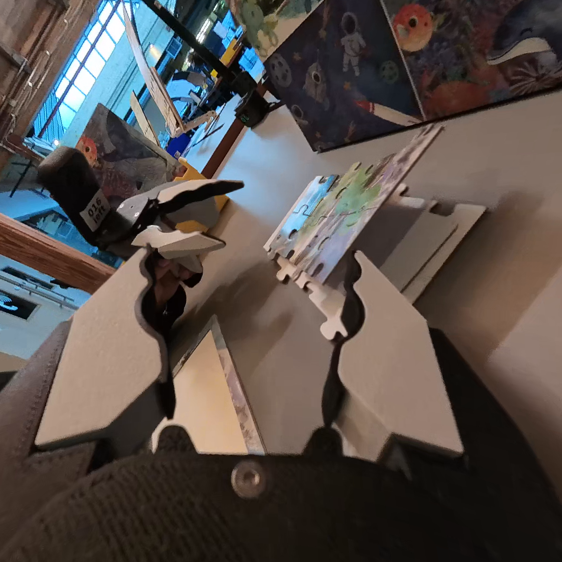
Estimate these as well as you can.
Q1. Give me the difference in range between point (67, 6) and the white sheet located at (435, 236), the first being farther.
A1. Around 4310 mm deeper.

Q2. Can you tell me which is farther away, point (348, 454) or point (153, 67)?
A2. Point (153, 67) is deeper.

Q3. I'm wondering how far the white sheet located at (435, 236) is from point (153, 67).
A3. 1247 mm

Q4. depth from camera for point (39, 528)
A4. About 42 mm from the camera.

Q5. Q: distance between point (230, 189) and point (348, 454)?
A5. Somewhere around 267 mm.

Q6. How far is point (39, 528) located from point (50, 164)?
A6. I'd say 299 mm.

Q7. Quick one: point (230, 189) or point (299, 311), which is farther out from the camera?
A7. Point (230, 189), it's more distant.

